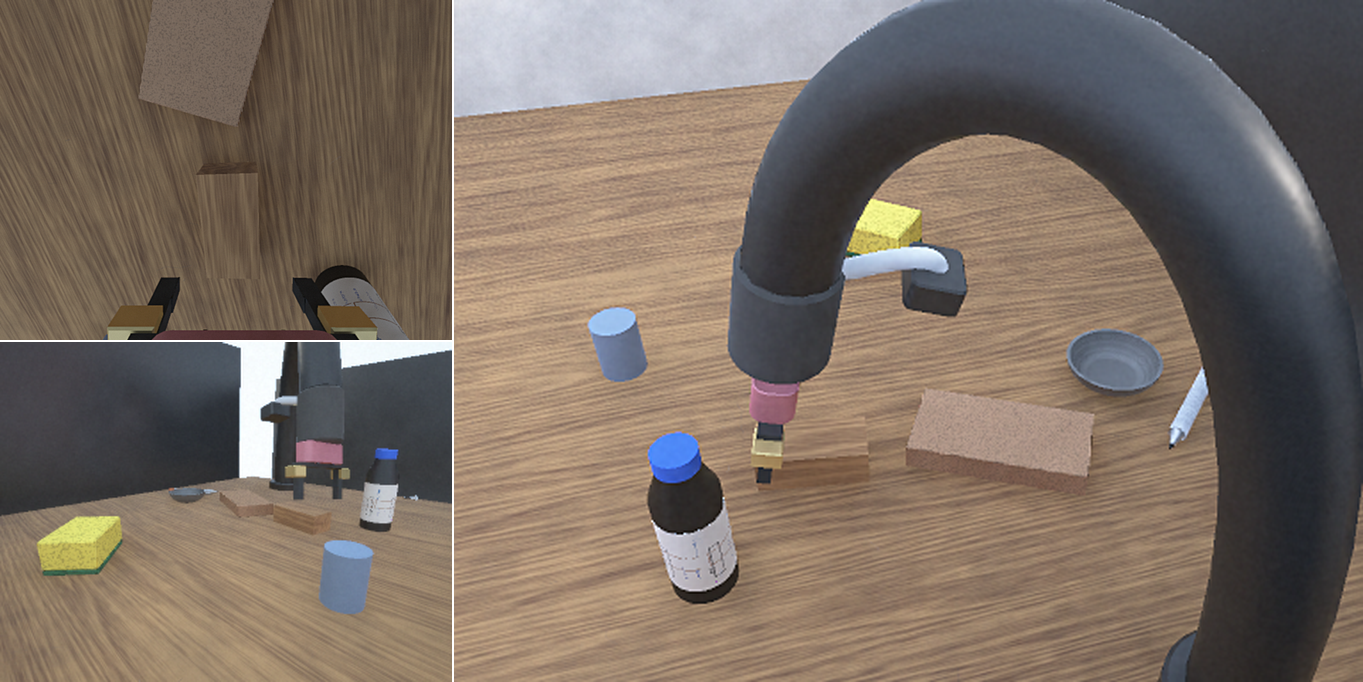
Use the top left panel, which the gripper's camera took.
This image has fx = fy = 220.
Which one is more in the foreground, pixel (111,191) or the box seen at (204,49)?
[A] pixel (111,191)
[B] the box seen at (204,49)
[B] the box seen at (204,49)
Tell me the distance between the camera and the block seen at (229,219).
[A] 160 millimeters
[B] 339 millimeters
[A] 160 millimeters
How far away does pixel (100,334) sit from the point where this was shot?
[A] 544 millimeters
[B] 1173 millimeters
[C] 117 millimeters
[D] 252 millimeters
[D] 252 millimeters
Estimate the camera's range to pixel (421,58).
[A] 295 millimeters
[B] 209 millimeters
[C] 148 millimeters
[C] 148 millimeters
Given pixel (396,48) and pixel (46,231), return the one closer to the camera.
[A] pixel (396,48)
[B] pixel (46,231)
[A] pixel (396,48)
